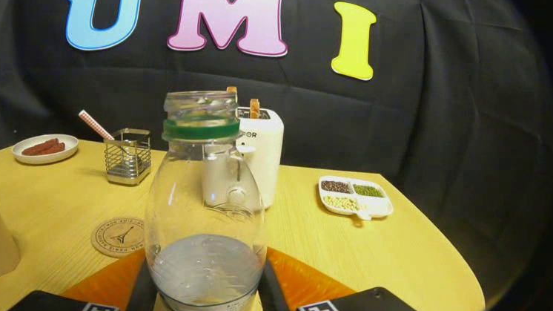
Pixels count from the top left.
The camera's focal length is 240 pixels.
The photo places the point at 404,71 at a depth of 71.9 cm.
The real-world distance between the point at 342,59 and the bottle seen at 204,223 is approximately 72.6 cm.
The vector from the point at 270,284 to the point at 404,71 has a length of 86.6 cm.
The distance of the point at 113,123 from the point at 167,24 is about 39.7 cm.
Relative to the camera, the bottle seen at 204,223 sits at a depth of 8.7 cm.
